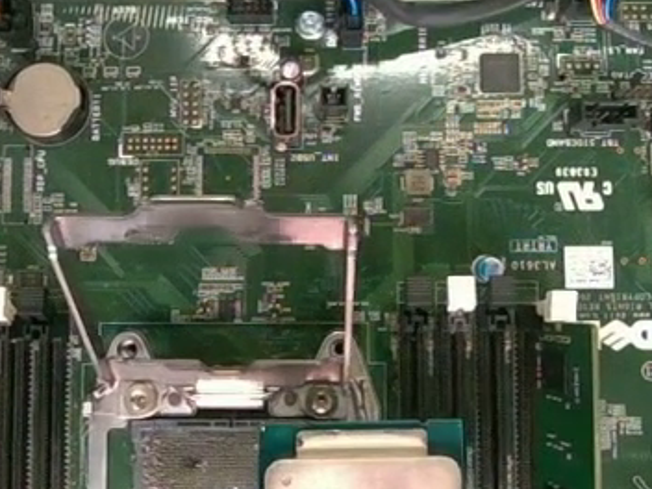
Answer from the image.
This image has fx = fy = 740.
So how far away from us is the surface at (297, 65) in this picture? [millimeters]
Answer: around 188 mm
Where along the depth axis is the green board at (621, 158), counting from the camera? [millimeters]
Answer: around 198 mm
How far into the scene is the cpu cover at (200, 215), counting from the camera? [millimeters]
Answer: around 195 mm
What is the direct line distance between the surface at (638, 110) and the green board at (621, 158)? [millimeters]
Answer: around 14 mm
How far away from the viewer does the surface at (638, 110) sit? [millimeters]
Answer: around 191 mm
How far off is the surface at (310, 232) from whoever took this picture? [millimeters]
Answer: around 196 mm
